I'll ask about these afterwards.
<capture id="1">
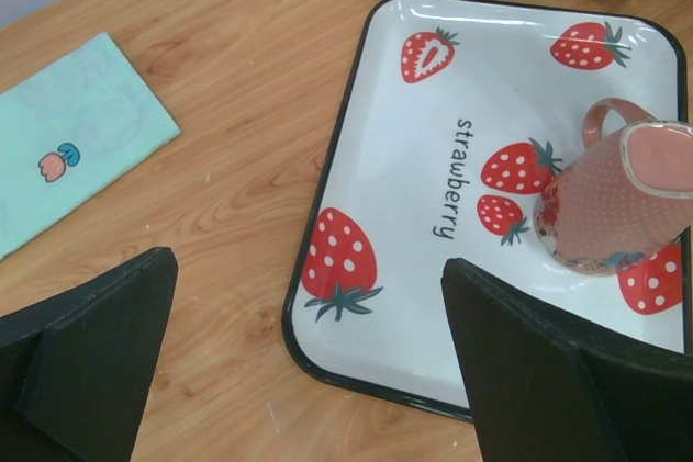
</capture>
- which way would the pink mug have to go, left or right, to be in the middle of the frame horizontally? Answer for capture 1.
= left
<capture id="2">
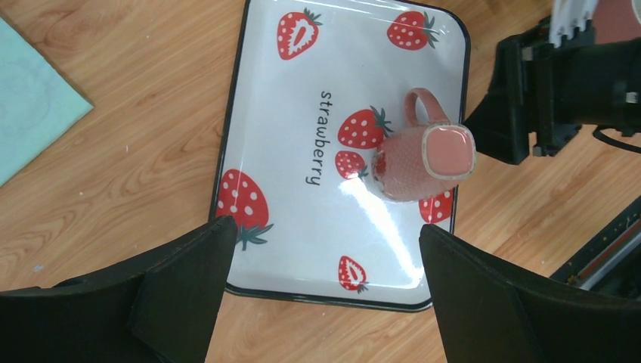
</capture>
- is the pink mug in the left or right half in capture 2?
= right
